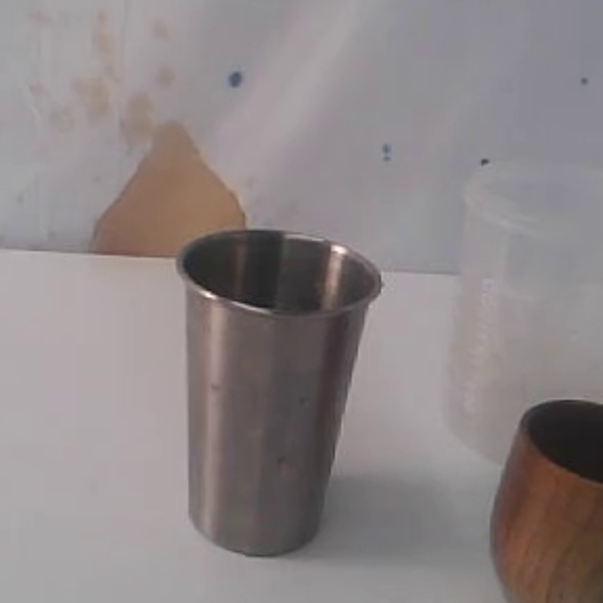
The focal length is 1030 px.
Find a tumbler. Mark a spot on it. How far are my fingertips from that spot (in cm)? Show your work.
Where the fingertips would meet: at (222, 439), depth ≈ 12.0 cm
Tumbler: at (277, 388), depth ≈ 41.2 cm
Forward = object depth - fingertip depth = 41.2 - 12.0 = 29.2 cm
Right of the fingertips ≈ 2.6 cm
Down from the fingertips ≈ 5.8 cm
Straight-line distance = sqrt(forward^2 + right^2 + down^2) = sqrt(29.2^2 + 2.6^2 + 5.8^2) = 29.9 cm
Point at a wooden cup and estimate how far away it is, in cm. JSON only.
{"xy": [570, 522], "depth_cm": 38.9}
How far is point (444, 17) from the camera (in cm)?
71.7
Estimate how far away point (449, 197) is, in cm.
75.7
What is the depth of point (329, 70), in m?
0.725
